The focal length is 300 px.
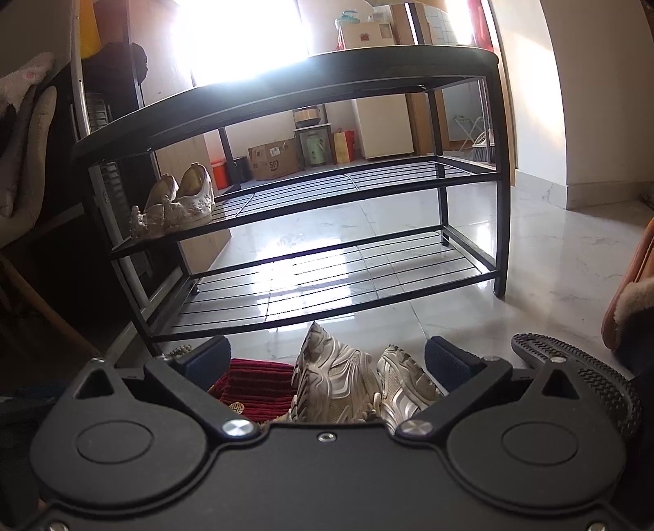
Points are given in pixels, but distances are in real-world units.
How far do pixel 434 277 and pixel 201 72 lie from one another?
3.409 metres

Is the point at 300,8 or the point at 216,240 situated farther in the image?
the point at 300,8

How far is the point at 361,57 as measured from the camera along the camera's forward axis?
374mm

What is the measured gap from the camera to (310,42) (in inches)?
106.23

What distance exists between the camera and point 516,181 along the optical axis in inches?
48.49

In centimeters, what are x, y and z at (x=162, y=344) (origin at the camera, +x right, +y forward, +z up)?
(-39.2, 63.7, -19.0)

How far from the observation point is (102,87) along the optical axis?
550mm

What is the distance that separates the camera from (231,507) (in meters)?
0.035

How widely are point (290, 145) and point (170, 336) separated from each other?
2.661 meters

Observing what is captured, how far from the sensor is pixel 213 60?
2679mm

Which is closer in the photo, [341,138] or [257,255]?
[257,255]

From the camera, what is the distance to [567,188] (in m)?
0.882

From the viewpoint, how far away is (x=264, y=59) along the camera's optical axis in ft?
9.105

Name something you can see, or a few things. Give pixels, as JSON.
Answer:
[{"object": "black three-tier shoe rack", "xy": [327, 196]}, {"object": "dark treaded sole", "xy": [572, 368]}]

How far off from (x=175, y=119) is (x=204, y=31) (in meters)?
3.441

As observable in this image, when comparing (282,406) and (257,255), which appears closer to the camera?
(282,406)

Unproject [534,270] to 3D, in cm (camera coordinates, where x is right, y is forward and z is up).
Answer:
(51.5, 62.6, -1.3)

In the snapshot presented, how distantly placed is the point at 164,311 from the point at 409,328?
1.826 feet
